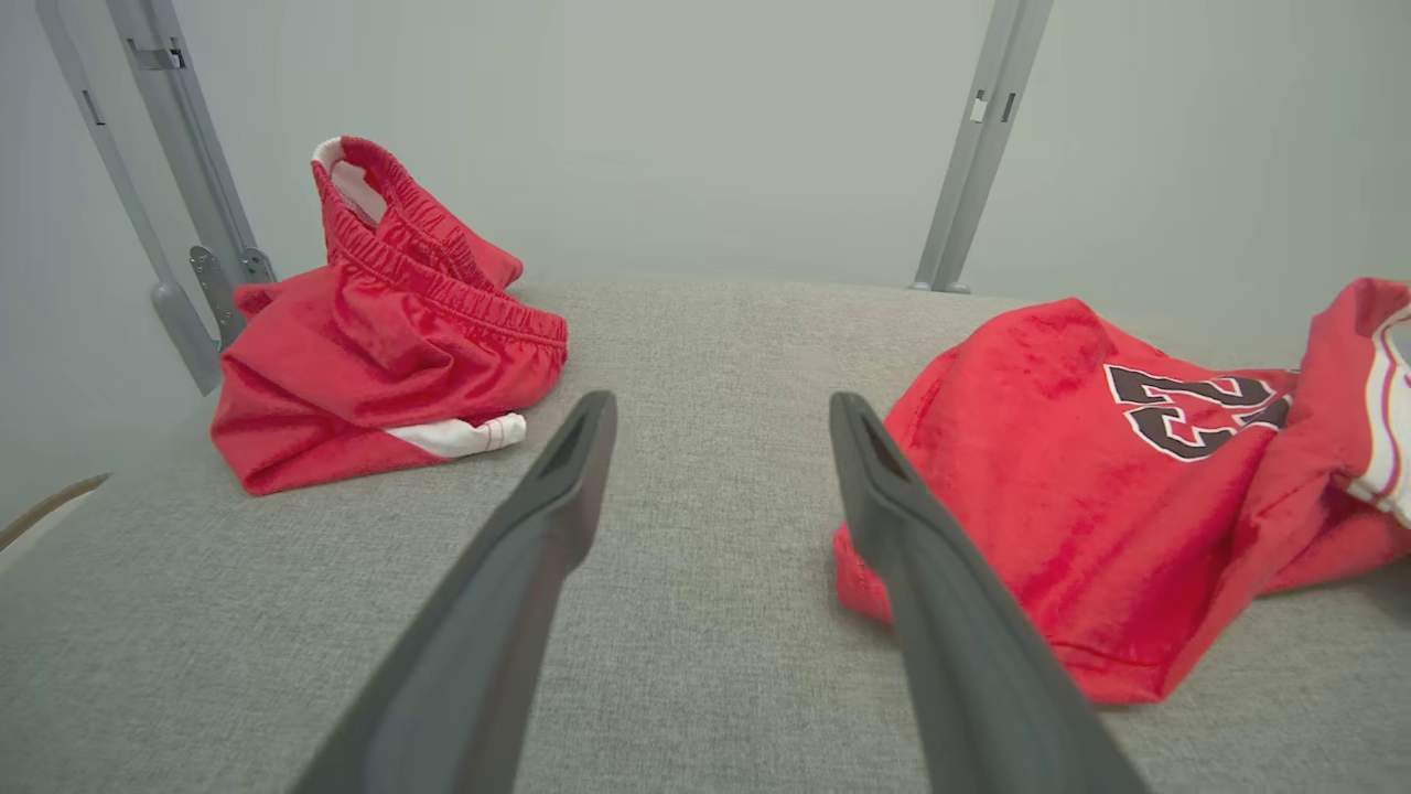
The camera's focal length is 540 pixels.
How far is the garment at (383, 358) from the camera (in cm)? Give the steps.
Physical size: about 14.0 cm
Edge pixels: (313, 483), (460, 222)
Size in the image = sqrt((460 - 313)^2 + (483 - 222)^2) = 300 px
Depth = focal length * physical size / size in the image = 540 * 14.0 / 300 = 25.2 cm
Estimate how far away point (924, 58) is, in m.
0.610
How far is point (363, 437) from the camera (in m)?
0.242
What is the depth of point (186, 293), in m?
0.603
